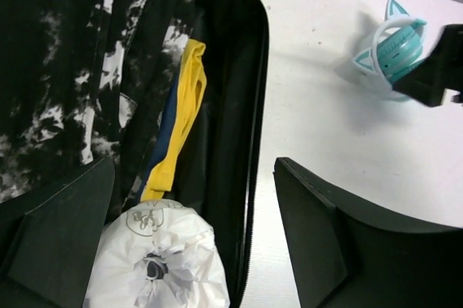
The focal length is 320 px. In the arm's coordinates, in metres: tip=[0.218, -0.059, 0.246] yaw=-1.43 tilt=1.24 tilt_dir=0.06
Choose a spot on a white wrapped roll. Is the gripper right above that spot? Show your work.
White wrapped roll: at (156, 263)
Where the gripper would land: (163, 201)
Error right in the picture ≈ -0.001 m
Error up in the picture ≈ -0.053 m
Picture right, in the arm's axes = (cos(yaw), sin(yaw)) = (cos(-1.43), sin(-1.43)) = (0.140, -0.990)
Picture up, in the arm's axes = (-sin(yaw), cos(yaw)) = (0.990, 0.140)
Move = error right × picture right + error up × picture up = -0.001 × (0.140, -0.990) + (-0.053) × (0.990, 0.140) = (-0.053, -0.006) m
Target = tip + move = (0.218, -0.059) + (-0.053, -0.006) = (0.165, -0.065) m
Distance to move = √((-0.053)² + (-0.006)²) = 0.053 m
Lined up (within 0.02 m)? 0.053 ≥ 0.02, so no
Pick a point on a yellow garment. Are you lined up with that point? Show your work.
Yellow garment: at (183, 117)
Where the gripper would land: (163, 201)
Error right in the picture ≈ 0.026 m
Error up in the picture ≈ 0.110 m
Picture right, in the arm's axes = (cos(yaw), sin(yaw)) = (cos(-1.43), sin(-1.43)) = (0.140, -0.990)
Picture up, in the arm's axes = (-sin(yaw), cos(yaw)) = (0.990, 0.140)
Move = error right × picture right + error up × picture up = 0.026 × (0.140, -0.990) + 0.110 × (0.990, 0.140) = (0.113, -0.010) m
Target = tip + move = (0.218, -0.059) + (0.113, -0.010) = (0.331, -0.069) m
Distance to move = √(0.113² + (-0.010)²) = 0.113 m
Lined up (within 0.02 m)? 0.113 ≥ 0.02, so no
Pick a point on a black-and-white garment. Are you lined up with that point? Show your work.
Black-and-white garment: at (33, 68)
Where the gripper would land: (163, 201)
Error right in the picture ≈ -0.120 m
Error up in the picture ≈ 0.107 m
Picture right, in the arm's axes = (cos(yaw), sin(yaw)) = (cos(-1.43), sin(-1.43)) = (0.140, -0.990)
Picture up, in the arm's axes = (-sin(yaw), cos(yaw)) = (0.990, 0.140)
Move = error right × picture right + error up × picture up = -0.120 × (0.140, -0.990) + 0.107 × (0.990, 0.140) = (0.089, 0.134) m
Target = tip + move = (0.218, -0.059) + (0.089, 0.134) = (0.307, 0.075) m
Distance to move = √(0.089² + 0.134²) = 0.161 m
Lined up (within 0.02 m)? 0.161 ≥ 0.02, so no
